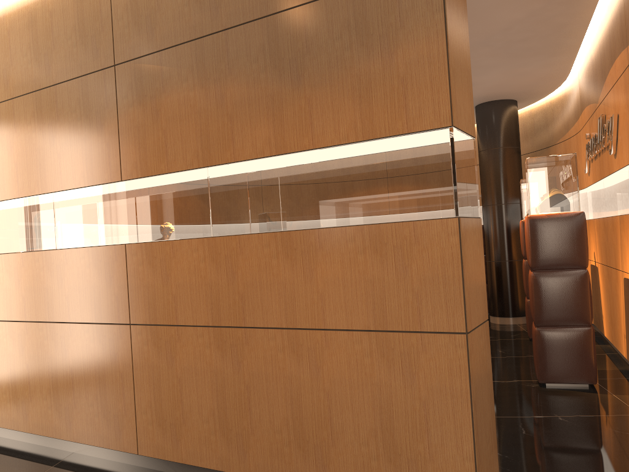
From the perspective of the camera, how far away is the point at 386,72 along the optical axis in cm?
257

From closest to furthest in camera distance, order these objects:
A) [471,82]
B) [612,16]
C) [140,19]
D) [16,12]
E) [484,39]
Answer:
[471,82]
[140,19]
[16,12]
[612,16]
[484,39]

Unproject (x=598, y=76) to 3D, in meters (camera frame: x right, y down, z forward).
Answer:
(2.88, -1.61, 5.52)

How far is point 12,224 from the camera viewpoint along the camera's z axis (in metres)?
4.11

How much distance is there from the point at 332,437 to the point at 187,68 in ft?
7.26

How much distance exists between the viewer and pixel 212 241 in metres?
3.12

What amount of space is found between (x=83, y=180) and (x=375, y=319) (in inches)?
89.4

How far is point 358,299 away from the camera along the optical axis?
2666 millimetres

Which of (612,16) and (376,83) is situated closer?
(376,83)

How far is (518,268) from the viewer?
7998 millimetres

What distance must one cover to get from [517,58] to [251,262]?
4.66m

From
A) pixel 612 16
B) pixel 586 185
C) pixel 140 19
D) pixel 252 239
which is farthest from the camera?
pixel 586 185

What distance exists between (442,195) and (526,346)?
4.66 m

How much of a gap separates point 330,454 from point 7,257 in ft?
9.65

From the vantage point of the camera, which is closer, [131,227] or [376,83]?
[376,83]

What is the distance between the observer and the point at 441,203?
245 centimetres

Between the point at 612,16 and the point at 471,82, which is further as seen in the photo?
the point at 612,16

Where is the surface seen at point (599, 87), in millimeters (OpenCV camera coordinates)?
(2888, -1505, 5526)

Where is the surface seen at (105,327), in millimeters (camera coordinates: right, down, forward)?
(-1376, 602, 3595)

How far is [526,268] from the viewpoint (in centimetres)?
670

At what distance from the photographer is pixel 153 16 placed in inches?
131

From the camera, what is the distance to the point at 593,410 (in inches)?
160

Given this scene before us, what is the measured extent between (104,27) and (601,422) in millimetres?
4294
